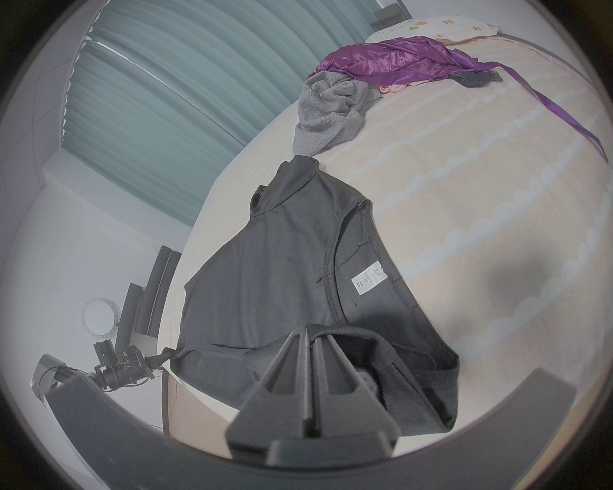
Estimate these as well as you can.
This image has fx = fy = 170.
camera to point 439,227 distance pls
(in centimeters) 12.4 centimeters
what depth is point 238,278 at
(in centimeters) 28.8 centimeters
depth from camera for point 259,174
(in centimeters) 48.6 centimeters
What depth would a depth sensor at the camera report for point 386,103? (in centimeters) 25.3 centimeters
